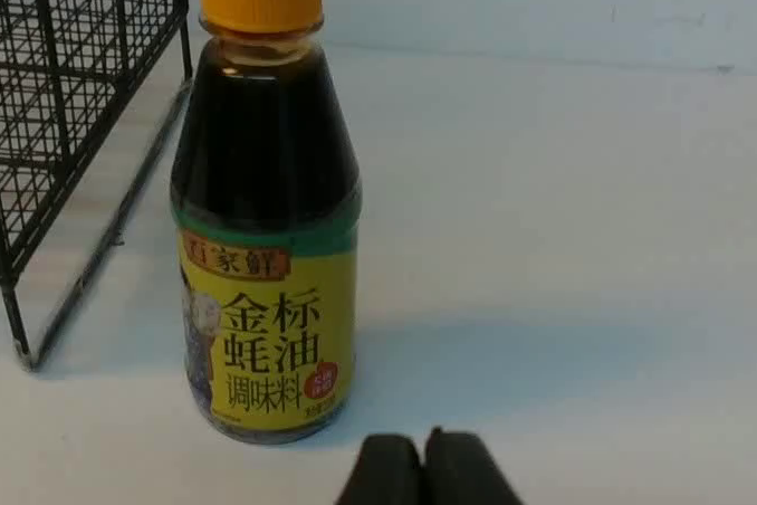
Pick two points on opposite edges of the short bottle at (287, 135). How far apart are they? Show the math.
Real size: about 5.0 cm
Edges: (180, 135), (348, 135)
Size in pixels = 348 - 180 = 168 px
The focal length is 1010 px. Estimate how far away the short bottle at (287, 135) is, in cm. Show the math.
Depth = focal length * real size / size in pixels = 1010 * 5.0 / 168 = 30.1 cm
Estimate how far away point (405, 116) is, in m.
0.544
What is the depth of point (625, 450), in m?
0.371
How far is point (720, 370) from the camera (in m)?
0.404
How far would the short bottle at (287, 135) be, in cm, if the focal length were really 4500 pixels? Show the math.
Depth = focal length * real size / size in pixels = 4500 * 5.0 / 168 = 133.9 cm
